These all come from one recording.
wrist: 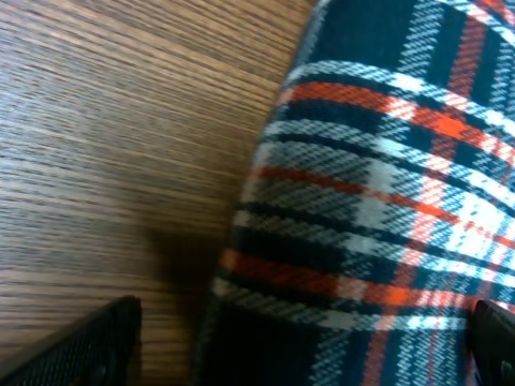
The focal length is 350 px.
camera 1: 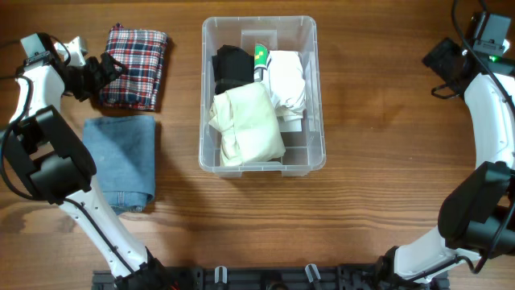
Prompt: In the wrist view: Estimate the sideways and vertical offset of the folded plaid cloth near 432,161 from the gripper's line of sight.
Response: You'd go 31 millimeters to the right and 44 millimeters up.

